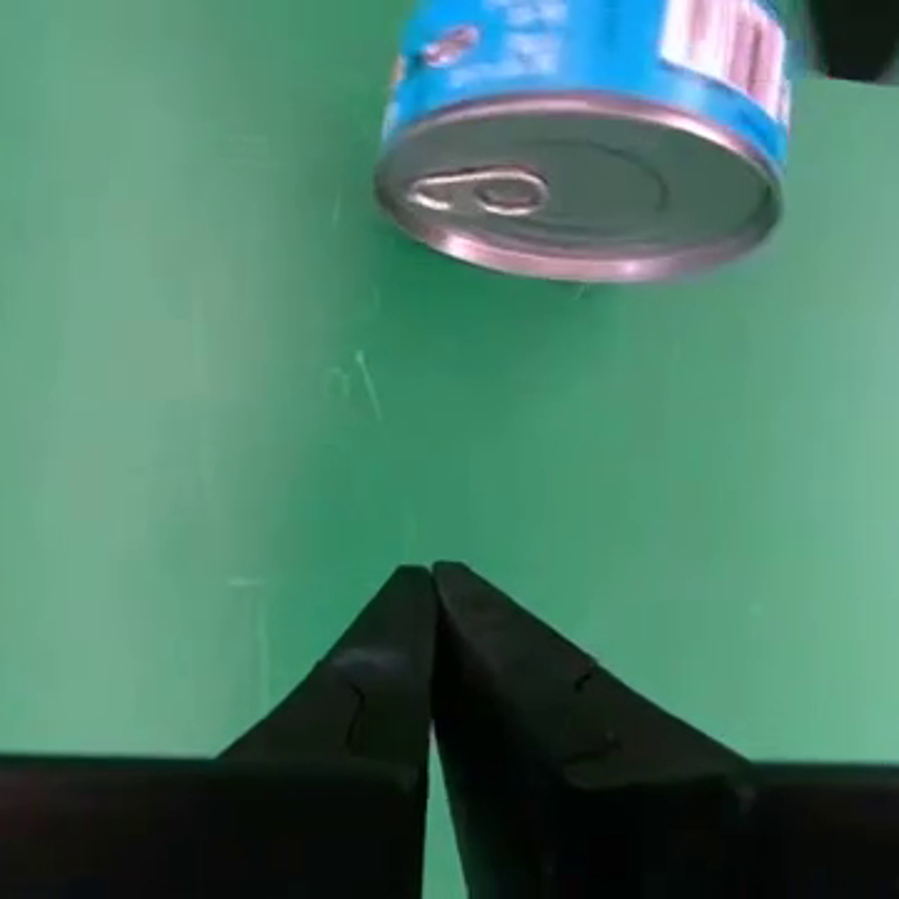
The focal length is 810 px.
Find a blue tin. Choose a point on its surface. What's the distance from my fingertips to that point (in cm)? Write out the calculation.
Where the fingertips would meet: pixel (428, 598), depth ≈ 11.0 cm
Blue tin: pixel (585, 126), depth ≈ 13.6 cm
Ahead = object depth - fingertip depth = 13.6 - 11.0 = 2.6 cm
Right of the fingertips ≈ 2.9 cm
Down from the fingertips ≈ -7.5 cm
Distance = sqrt(ahead^2 + right^2 + down^2) = sqrt(2.6^2 + 2.9^2 + (-7.5)^2) = 8.5 cm
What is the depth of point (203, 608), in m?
0.213
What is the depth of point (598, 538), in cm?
22.1
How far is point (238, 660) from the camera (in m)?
0.213
